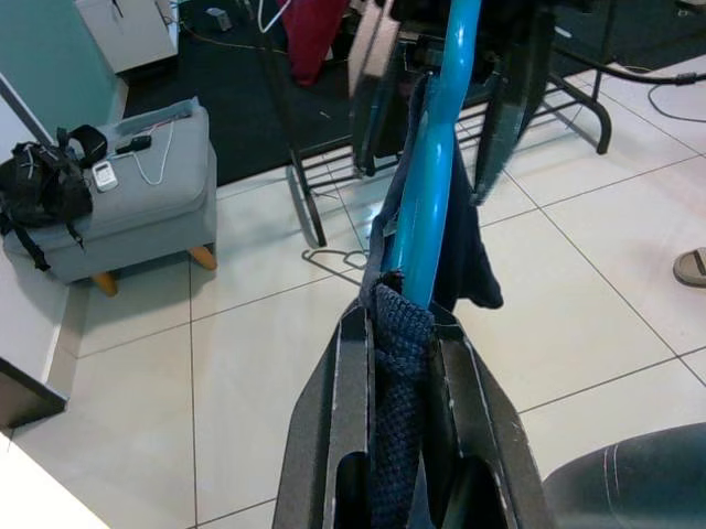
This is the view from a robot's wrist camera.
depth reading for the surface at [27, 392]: 0.994 m.
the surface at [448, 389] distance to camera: 0.074 m.
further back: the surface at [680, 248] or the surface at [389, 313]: The surface at [680, 248].
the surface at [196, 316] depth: 1.252 m.
